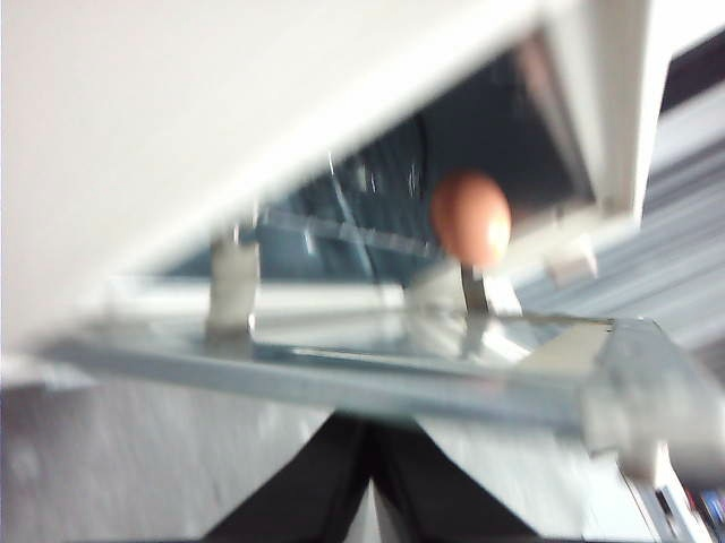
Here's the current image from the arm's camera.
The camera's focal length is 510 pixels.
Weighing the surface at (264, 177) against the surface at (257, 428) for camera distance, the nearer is the surface at (264, 177).
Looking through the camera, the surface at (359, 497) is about 0.100 m away.
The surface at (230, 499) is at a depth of 0.231 m.
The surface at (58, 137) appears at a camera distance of 0.105 m.
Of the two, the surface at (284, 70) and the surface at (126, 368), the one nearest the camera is the surface at (284, 70).
